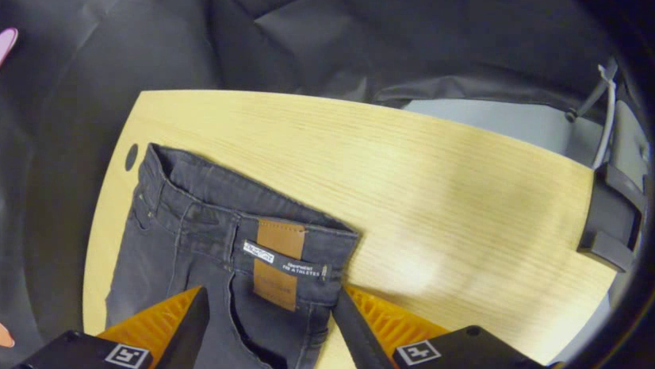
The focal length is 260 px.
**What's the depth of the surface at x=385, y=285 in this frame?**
0.137m.

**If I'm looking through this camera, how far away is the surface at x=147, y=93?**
0.384m.

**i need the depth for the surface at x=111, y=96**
0.367m.

